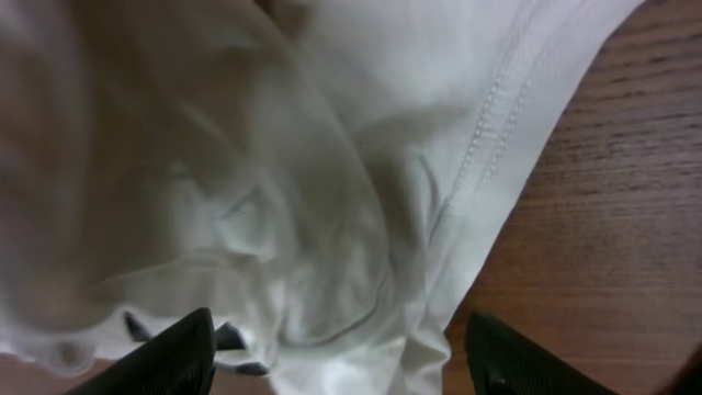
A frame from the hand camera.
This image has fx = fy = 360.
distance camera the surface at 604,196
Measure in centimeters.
10.6 cm
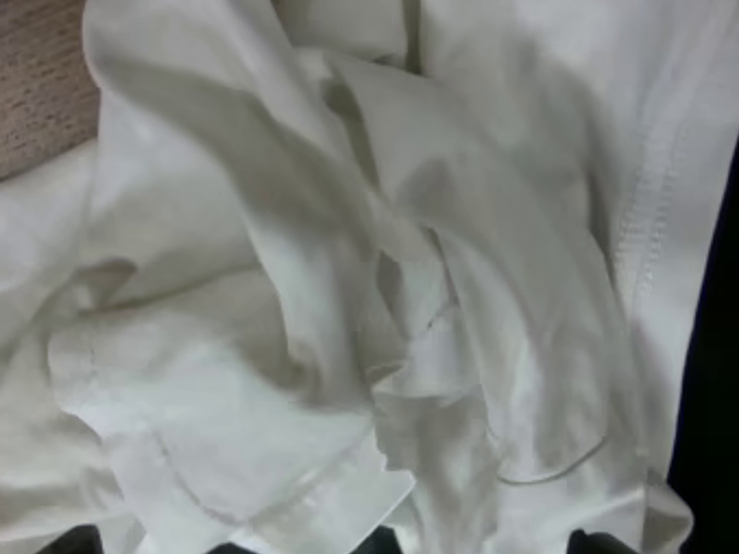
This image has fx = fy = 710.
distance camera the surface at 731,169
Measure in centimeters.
16.5 cm
